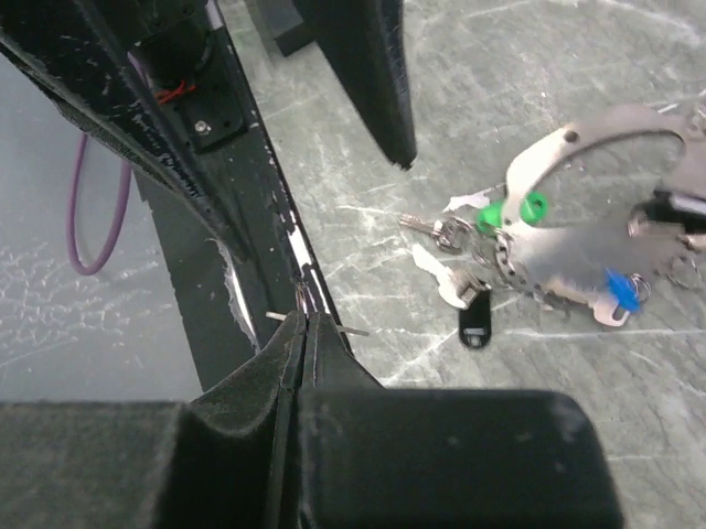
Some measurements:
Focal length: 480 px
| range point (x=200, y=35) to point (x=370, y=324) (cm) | 28.8 |
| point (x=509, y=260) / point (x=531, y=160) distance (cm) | 7.6 |
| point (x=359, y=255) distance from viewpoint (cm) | 36.4 |
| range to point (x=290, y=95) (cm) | 40.8 |
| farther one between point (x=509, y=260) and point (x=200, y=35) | point (x=200, y=35) |
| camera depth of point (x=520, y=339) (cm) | 32.6 |
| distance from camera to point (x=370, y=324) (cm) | 35.1 |
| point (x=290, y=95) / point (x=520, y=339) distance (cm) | 27.0 |
